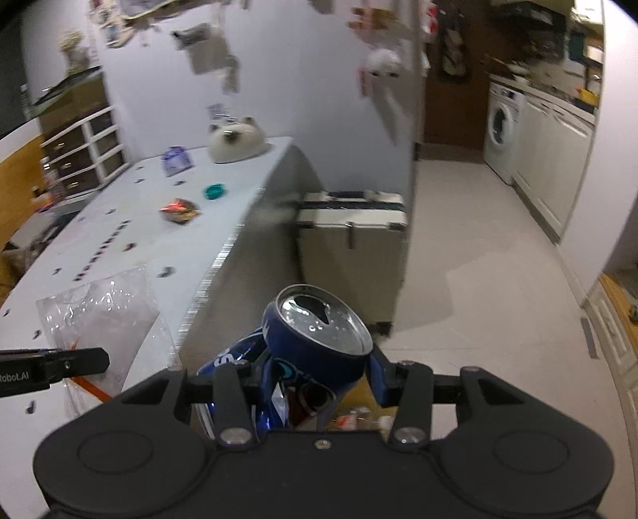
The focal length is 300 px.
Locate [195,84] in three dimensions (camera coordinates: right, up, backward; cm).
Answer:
(-44.5, 66.1, -78.2)

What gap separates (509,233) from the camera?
63.80 inches

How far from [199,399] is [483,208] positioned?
2.146 metres

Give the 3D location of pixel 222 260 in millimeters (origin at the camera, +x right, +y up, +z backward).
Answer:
(-167, 28, -458)

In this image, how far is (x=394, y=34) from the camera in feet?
2.045

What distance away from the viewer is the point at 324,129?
34.55 inches

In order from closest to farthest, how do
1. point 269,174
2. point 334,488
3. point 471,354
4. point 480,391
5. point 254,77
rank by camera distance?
1. point 334,488
2. point 480,391
3. point 269,174
4. point 254,77
5. point 471,354

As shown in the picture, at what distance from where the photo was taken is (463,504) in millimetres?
35

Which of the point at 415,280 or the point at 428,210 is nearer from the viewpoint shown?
the point at 415,280

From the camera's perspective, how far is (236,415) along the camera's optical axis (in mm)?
63

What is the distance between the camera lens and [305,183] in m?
1.018

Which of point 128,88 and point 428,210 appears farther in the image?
point 428,210

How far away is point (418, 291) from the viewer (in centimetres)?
134.7

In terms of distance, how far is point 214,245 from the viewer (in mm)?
483

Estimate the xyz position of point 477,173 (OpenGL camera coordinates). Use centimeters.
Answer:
(133.2, 92.1, -226.0)

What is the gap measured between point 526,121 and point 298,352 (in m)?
2.396

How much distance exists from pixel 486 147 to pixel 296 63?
2.359 meters

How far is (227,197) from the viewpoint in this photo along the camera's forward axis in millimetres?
613

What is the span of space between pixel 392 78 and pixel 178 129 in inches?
30.35

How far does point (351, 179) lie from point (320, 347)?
96.1cm

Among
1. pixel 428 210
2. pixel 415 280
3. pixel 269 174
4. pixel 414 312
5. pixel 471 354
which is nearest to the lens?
pixel 269 174

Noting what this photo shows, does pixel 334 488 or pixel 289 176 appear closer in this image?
pixel 334 488

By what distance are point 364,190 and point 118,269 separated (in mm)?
808
